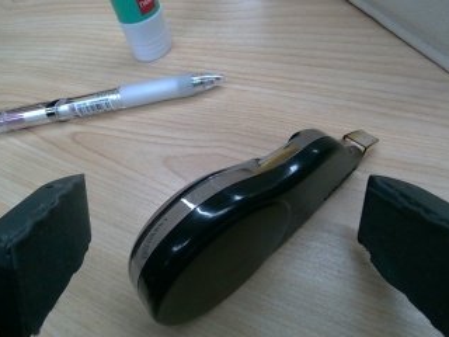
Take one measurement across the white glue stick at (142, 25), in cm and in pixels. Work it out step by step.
Physical size ≈ 2.4 cm
Edges: (124, 33), (163, 17)
Size in pixels = √((163 - 124)² + (33 - 17)²) = 42 px
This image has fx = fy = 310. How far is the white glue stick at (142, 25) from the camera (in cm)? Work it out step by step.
Depth = focal length · physical size / size in pixels = 310 · 2.4 / 42 = 17.7 cm
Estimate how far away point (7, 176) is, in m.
0.156
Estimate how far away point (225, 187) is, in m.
0.077
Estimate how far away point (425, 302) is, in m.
0.066
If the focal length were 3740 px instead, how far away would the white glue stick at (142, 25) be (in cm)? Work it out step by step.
Depth = focal length · physical size / size in pixels = 3740 · 2.4 / 42 = 213.7 cm
